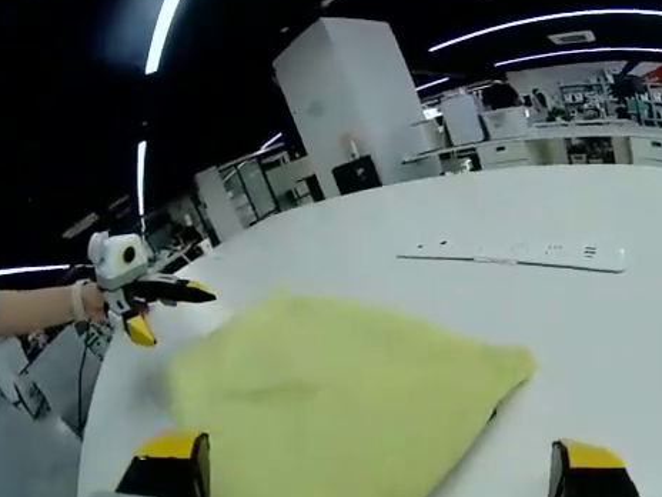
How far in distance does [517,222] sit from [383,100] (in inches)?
113.45

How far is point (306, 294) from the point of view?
41.2 cm

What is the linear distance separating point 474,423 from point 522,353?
0.218ft

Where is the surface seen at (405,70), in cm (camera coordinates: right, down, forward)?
(77.1, -211.8, 300.1)

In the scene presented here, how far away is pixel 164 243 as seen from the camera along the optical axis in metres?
5.46

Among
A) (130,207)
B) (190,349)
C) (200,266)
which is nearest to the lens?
(190,349)

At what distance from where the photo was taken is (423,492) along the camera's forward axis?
0.347 feet

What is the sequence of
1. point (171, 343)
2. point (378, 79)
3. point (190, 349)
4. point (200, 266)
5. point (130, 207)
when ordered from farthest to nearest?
point (130, 207), point (378, 79), point (200, 266), point (171, 343), point (190, 349)

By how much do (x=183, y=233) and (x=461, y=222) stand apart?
5.77 meters

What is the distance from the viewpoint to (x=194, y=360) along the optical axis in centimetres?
35.1

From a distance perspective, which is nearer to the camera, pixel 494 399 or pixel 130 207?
pixel 494 399

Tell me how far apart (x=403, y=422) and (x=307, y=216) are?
1035mm

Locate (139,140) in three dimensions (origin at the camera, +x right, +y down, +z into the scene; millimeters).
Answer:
(-2800, -1661, 3521)

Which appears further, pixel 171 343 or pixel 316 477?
pixel 171 343

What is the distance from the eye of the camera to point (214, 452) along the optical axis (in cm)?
17.8

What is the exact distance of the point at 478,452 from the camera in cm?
11.7

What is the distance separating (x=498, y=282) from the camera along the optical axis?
0.26 metres

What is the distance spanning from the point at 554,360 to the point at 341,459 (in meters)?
0.15

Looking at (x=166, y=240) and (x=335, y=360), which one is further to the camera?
(x=166, y=240)

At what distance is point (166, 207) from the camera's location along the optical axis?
5.51m

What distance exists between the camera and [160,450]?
74 millimetres

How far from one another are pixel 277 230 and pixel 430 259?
844mm

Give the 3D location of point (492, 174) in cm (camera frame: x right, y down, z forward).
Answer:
(41.2, -20.9, 69.2)
